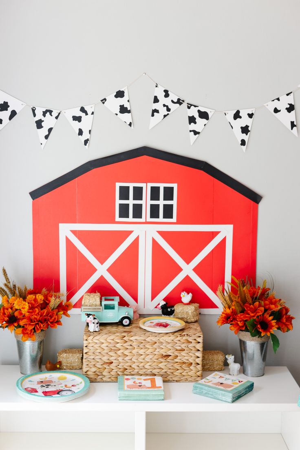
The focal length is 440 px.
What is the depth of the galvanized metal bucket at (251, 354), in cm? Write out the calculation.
Edges: (249, 333), (249, 377)
Physical size ≈ 18.5 cm
Apparent size = 377 - 333 = 44 px
Distance from the camera = focal length * physical size / apparent size = 440 * 18.5 / 44 = 185.0 cm
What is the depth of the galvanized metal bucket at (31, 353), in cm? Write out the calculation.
Edges: (35, 333), (35, 373)
Physical size ≈ 16.7 cm
Apparent size = 373 - 333 = 40 px
Distance from the camera = focal length * physical size / apparent size = 440 * 16.7 / 40 = 183.7 cm
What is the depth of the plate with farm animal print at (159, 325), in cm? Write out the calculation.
Edges: (139, 325), (185, 324)
Physical size ≈ 19.6 cm
Apparent size = sqrt((185 - 139)^2 + (325 - 324)^2) = 46 px
Distance from the camera = focal length * physical size / apparent size = 440 * 19.6 / 46 = 187.5 cm
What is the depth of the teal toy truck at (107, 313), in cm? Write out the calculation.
Edges: (81, 307), (133, 312)
Physical size ≈ 22.3 cm
Apparent size = sqrt((133 - 81)^2 + (312 - 307)^2) = 52 px
Distance from the camera = focal length * physical size / apparent size = 440 * 22.3 / 52 = 188.7 cm
